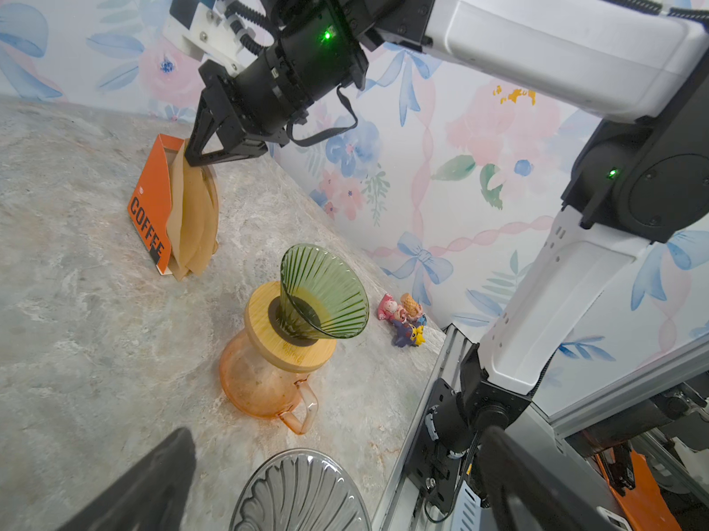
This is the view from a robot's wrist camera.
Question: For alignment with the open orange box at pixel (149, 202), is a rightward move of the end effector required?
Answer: No

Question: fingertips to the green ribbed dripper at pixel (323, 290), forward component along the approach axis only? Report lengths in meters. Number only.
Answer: 0.213

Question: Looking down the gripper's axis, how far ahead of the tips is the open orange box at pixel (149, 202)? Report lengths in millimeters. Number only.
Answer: 306

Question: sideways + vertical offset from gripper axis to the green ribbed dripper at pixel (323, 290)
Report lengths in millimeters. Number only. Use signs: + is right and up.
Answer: -16, -70

